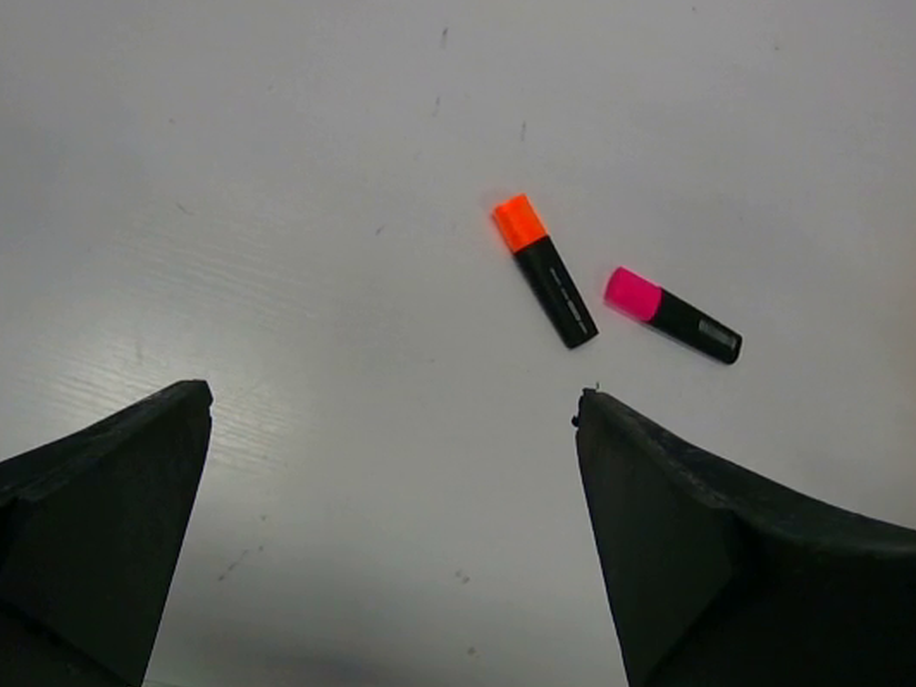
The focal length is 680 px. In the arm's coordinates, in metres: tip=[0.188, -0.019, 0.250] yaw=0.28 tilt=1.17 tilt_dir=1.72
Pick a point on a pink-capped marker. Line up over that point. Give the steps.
Pink-capped marker: at (641, 298)
Going straight down, the gripper lands at: (279, 468)
Gap right in the image: about 0.225 m
Gap up in the image: about 0.113 m
Image right, in the arm's axes = (cos(yaw), sin(yaw)) = (cos(0.28), sin(0.28)) = (0.961, 0.276)
Image up, in the arm's axes = (-sin(yaw), cos(yaw)) = (-0.276, 0.961)
Move = gap right * image right + gap up * image up = 0.225 * (0.961, 0.276) + 0.113 * (-0.276, 0.961) = (0.185, 0.171) m
New position = tip + move = (0.188, -0.019) + (0.185, 0.171) = (0.373, 0.152) m
Distance to move = sqrt(0.185^2 + 0.171^2) = 0.252 m
Lined up before moving (within 0.02 m)? 0.252 >= 0.02, so no
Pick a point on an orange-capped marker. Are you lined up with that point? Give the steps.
Orange-capped marker: at (517, 221)
Going straight down, the gripper lands at: (279, 468)
Gap right in the image: about 0.137 m
Gap up in the image: about 0.156 m
Image right, in the arm's axes = (cos(yaw), sin(yaw)) = (cos(0.28), sin(0.28)) = (0.961, 0.276)
Image up, in the arm's axes = (-sin(yaw), cos(yaw)) = (-0.276, 0.961)
Move = gap right * image right + gap up * image up = 0.137 * (0.961, 0.276) + 0.156 * (-0.276, 0.961) = (0.089, 0.188) m
New position = tip + move = (0.188, -0.019) + (0.089, 0.188) = (0.277, 0.169) m
Distance to move = sqrt(0.089^2 + 0.188^2) = 0.208 m
Lined up (within 0.02 m)? 0.208 >= 0.02, so no
